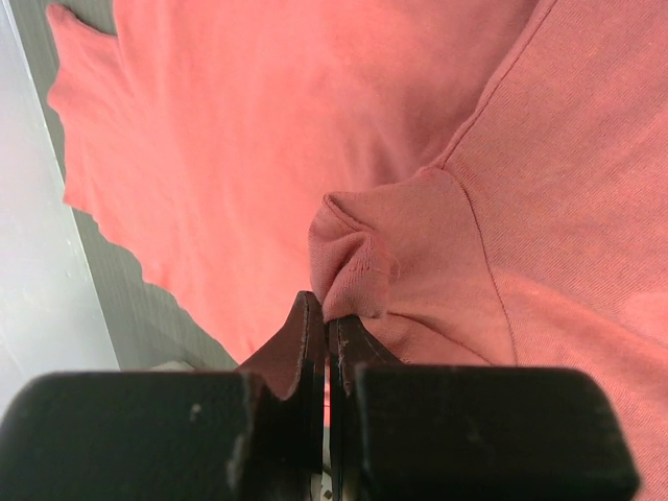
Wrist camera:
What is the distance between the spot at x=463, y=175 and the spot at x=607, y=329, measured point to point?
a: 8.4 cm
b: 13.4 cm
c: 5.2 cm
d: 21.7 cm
a
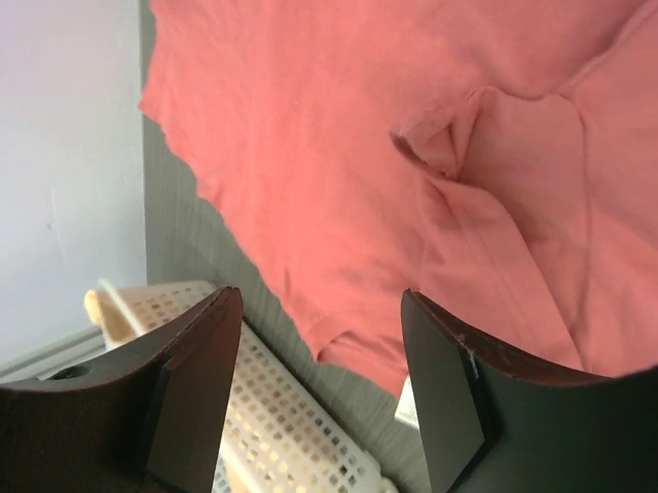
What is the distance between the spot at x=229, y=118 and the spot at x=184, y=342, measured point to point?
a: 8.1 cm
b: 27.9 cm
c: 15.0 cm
b
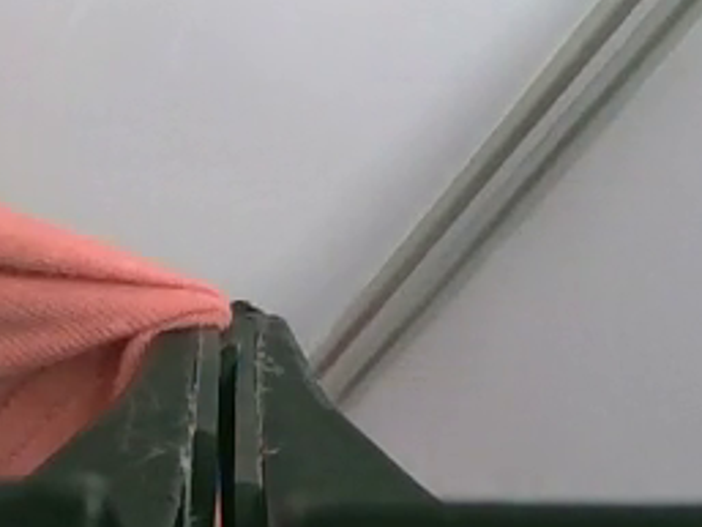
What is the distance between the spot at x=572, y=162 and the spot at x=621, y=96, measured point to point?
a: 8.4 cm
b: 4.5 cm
b
